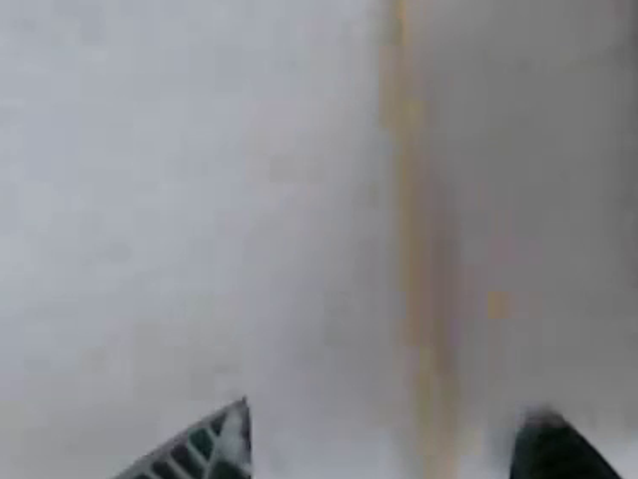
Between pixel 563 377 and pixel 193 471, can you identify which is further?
pixel 563 377

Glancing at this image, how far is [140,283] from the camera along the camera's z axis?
0.14 m

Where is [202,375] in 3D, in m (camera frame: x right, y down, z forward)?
(-0.022, 0.026, 0.147)

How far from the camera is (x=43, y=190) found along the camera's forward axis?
133 millimetres

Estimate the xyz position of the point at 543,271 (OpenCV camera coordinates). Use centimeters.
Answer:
(4.1, 0.6, 14.3)

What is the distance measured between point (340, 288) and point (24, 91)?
0.212 feet

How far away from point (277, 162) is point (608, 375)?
3.03 inches

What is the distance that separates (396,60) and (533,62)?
22 millimetres

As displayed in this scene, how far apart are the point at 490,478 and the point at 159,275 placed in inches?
3.17

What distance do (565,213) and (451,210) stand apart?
0.02m

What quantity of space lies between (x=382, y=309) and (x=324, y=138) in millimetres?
34

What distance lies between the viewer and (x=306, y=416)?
153 mm

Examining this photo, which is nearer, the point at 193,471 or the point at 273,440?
the point at 193,471

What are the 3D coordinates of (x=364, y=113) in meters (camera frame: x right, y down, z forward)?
(0.008, -0.021, 0.132)

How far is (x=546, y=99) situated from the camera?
13.3 centimetres

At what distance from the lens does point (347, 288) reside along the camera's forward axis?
143mm

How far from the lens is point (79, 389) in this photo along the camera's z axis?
0.479 ft

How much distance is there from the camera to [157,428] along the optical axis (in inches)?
5.93

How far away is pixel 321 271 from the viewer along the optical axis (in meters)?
0.14

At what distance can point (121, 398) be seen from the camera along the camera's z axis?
5.80 inches
